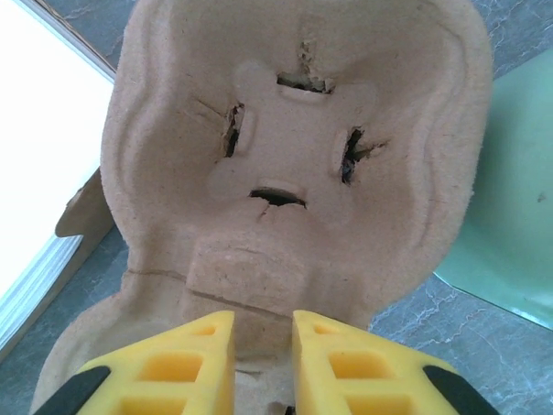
how much do i slide the jaws over and up or down so they're lined up on the pulp cup carrier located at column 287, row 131
[A] 1 cm right, then 3 cm up
[B] 1 cm right, then 3 cm down
A

how far in front of the tool tip is the pulp cup carrier, along the approach
[A] 6 cm
[B] 4 cm
A

